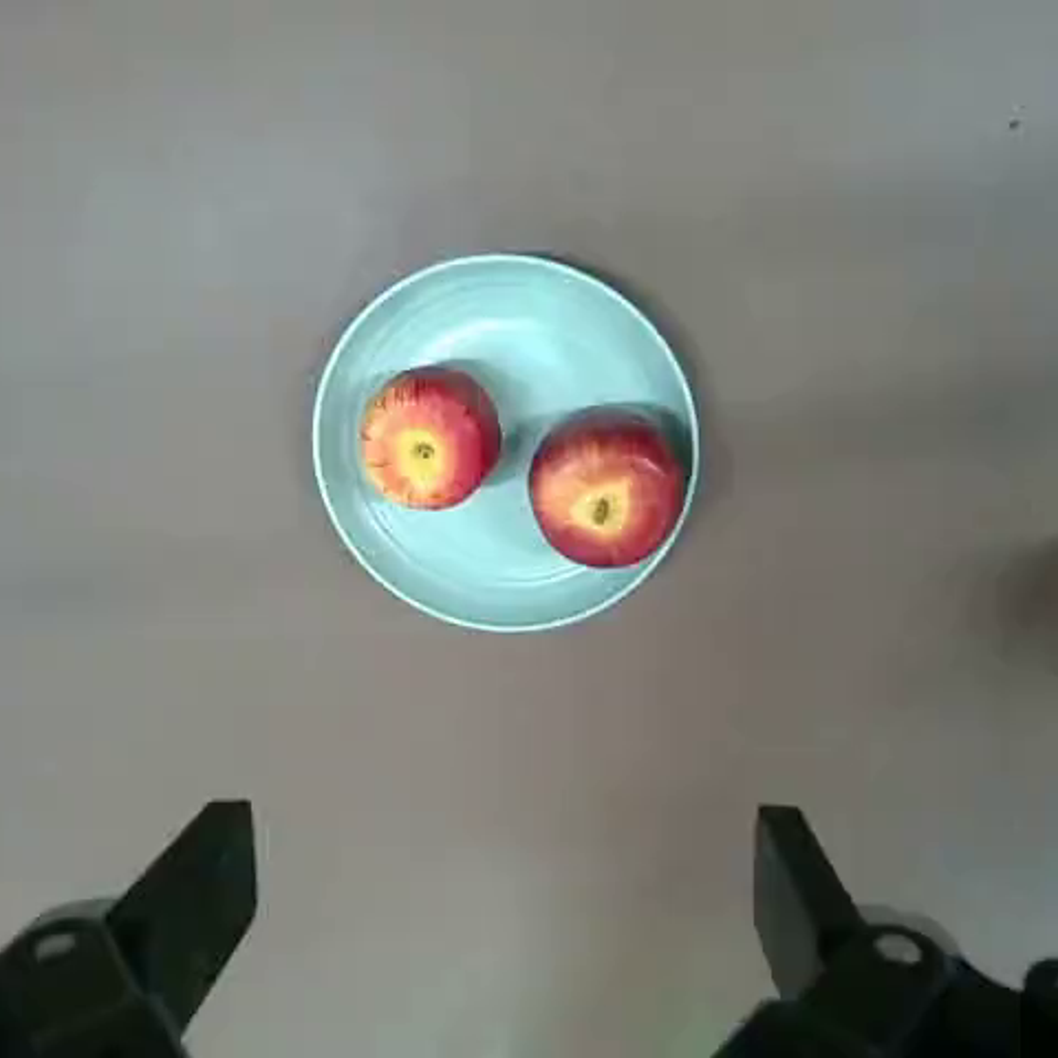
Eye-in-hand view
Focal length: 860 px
### Which of the apple at [430, 435] or the green plate at [554, 342] would be the wrong answer to 'which is bigger in real life?'
the apple

### Should I tell someone to clear more table space for the green plate at [554, 342] than for the apple at [430, 435]?
yes

